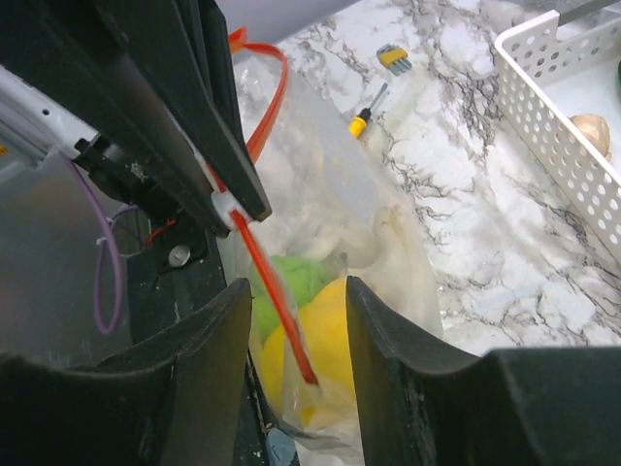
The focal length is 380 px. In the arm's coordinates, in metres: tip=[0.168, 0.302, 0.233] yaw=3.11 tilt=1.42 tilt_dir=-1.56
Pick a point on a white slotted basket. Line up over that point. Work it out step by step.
White slotted basket: pixel (550, 77)
Spot straight below the gripper: (297, 285)
Offset right in the picture: about 0.220 m
Offset up in the picture: about 0.293 m
Picture right, in the arm's axes = (cos(yaw), sin(yaw)) = (cos(3.11), sin(3.11)) = (-1.000, 0.032)
Picture up, in the arm's axes = (-sin(yaw), cos(yaw)) = (-0.032, -1.000)
Move = offset right * picture right + offset up * picture up = 0.220 * (-1.000, 0.032) + 0.293 * (-0.032, -1.000) = (-0.229, -0.286) m
Goal = tip + move = (0.168, 0.302) + (-0.229, -0.286) = (-0.061, 0.016) m
Distance to move = sqrt((-0.229)^2 + (-0.286)^2) = 0.366 m
Lined up to begin with (within 0.02 m)? 0.366 >= 0.02, so no
